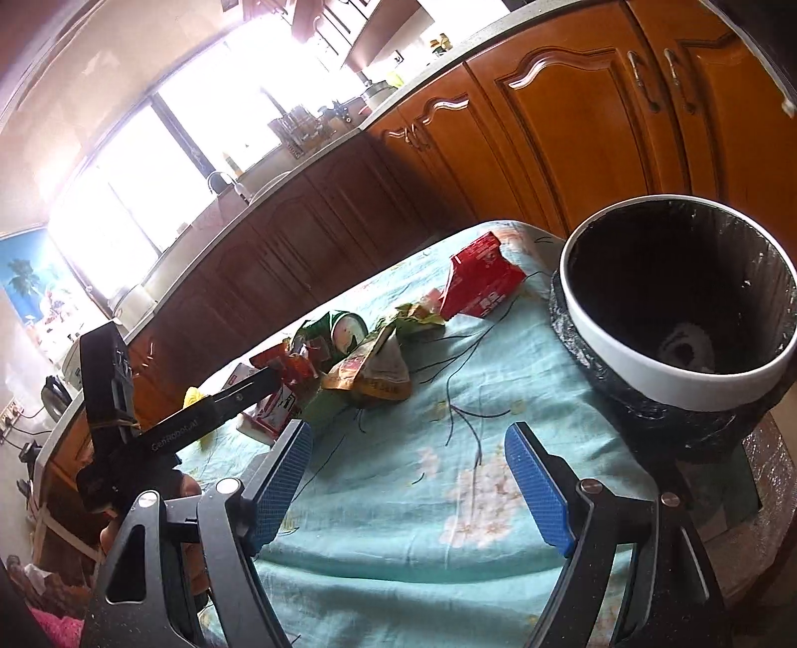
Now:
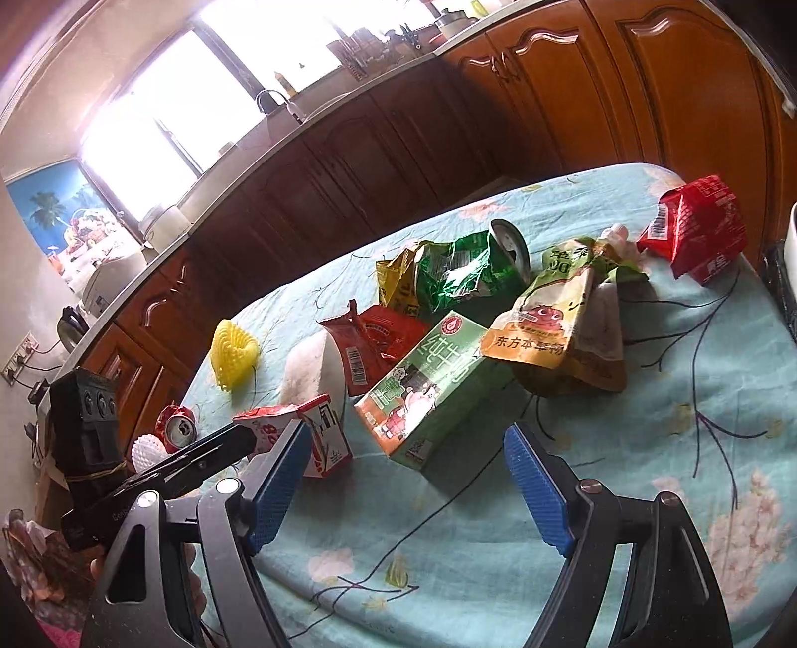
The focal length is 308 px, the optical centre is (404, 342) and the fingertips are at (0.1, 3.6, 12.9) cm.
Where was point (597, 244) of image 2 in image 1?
[412, 307]
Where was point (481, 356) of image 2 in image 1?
[321, 389]
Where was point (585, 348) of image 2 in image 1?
[376, 377]
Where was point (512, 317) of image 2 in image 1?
[339, 365]
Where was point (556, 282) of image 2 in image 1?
[373, 340]
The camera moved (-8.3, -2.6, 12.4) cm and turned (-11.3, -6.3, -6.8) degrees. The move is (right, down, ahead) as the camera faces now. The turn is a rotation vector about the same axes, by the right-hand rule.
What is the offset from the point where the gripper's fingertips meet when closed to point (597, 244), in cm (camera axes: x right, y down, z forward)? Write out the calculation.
In image 1: (412, 307)
Lens distortion: too large to triangulate
Depth ≈ 17.4 cm
Right of the camera ≈ 13.3 cm
Down from the camera ≈ -6.7 cm
From the fingertips = (right, down, depth) − fingertips = (13.3, -6.7, 17.4) − (0.1, 3.6, 12.9) = (13.2, -10.3, 4.5) cm
Is that point where the fingertips would close? no
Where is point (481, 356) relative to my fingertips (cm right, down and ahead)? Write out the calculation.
In image 1: (321, 389)
Lens distortion: small
Corrected for the turn = (321, 389) rotated by (11.3, 6.3, 6.8) degrees = (356, 320)
Shift in x = 356 − 481 = -125 px
Pixels from centre = 356 − 404 = -48 px
Depth = (focal length × move right − pixels from centre × move ahead) / shift = (308 × (-8.3) − (-48) × 12.4) / (-125) = (-2556.4 − (-595.2)) / (-125) = -1961.2 / (-125) = 15.7 cm
Right of the camera = (x − centre x) × depth / focal length = (481 − 404) × 15.7 / 308 = 3.9 cm
Down from the camera = (y − centre y) × depth / focal length = (356 − 342) × 15.7 / 308 = 0.7 cm
From the fingertips = (right, down, depth) − fingertips = (3.9, 0.7, 15.7) − (0.1, 3.6, 12.9) = (3.8, -2.9, 2.8) cm
Is that point where the fingertips would close? no
